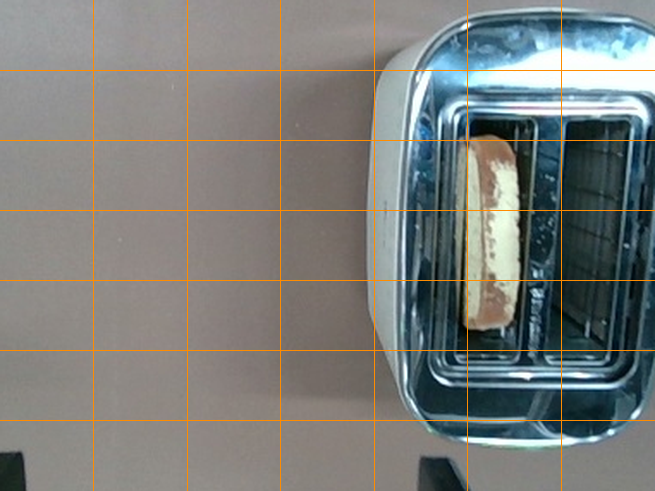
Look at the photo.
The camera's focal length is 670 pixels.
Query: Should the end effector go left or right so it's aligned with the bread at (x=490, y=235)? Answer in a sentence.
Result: It's right for the bread at (x=490, y=235).
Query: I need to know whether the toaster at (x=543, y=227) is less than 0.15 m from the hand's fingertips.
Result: no
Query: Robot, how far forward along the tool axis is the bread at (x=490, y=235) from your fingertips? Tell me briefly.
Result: 0.208 m more.
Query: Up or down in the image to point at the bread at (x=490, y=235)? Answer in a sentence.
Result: It's up.
